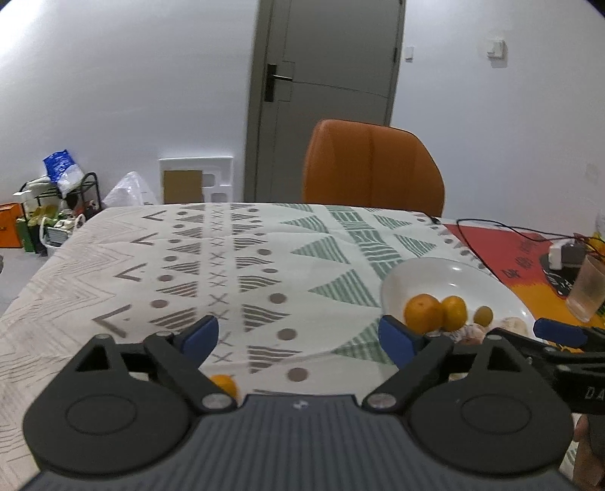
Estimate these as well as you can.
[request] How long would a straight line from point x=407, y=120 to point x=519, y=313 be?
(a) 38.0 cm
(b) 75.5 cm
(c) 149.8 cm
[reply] (c) 149.8 cm
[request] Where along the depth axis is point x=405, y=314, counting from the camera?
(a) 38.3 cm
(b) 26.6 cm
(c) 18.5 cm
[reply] (b) 26.6 cm
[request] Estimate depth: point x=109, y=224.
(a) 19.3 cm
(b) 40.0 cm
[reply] (b) 40.0 cm
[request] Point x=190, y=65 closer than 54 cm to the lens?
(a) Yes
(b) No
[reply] (b) No
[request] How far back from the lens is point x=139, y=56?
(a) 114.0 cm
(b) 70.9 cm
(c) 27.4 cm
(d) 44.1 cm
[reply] (a) 114.0 cm
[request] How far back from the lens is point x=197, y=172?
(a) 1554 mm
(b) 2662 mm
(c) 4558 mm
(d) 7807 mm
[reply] (a) 1554 mm
